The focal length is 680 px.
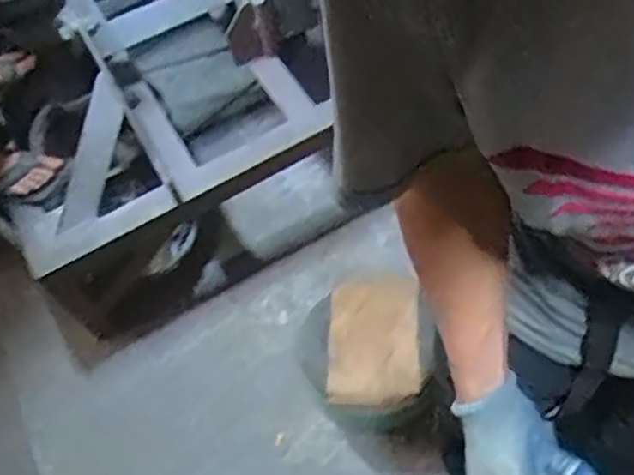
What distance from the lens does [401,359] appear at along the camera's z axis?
114.0 cm

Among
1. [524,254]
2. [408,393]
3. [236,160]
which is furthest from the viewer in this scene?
[236,160]

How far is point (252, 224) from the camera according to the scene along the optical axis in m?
1.39

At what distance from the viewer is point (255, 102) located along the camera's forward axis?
152.7 centimetres

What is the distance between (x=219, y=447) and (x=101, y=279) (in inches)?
14.72

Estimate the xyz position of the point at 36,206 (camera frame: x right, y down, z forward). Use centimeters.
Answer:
(-47.7, -5.3, 117.8)

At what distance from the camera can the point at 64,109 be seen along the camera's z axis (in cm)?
129.8

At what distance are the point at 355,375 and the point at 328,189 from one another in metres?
0.45

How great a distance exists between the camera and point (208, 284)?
1.39 metres

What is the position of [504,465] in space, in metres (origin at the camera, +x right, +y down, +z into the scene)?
(0.153, 0.186, 0.550)

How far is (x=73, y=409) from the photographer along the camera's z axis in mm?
1291

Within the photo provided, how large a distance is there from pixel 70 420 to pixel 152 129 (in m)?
0.56

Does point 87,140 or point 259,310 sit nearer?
point 87,140

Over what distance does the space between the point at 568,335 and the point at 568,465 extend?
0.12 m

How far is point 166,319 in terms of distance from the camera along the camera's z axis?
1.39 m

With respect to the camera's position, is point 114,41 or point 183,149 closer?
point 114,41

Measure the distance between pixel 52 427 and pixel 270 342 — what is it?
42.6 centimetres

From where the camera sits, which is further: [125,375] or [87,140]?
[125,375]

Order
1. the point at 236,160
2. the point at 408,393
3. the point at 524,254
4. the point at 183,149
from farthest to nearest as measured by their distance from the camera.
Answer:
1. the point at 183,149
2. the point at 236,160
3. the point at 408,393
4. the point at 524,254

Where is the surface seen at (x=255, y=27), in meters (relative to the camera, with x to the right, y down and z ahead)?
(-0.115, -0.392, 1.273)

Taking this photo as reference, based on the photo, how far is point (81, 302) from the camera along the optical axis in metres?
1.25

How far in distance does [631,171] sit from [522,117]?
0.181ft

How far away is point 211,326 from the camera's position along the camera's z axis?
4.448 feet
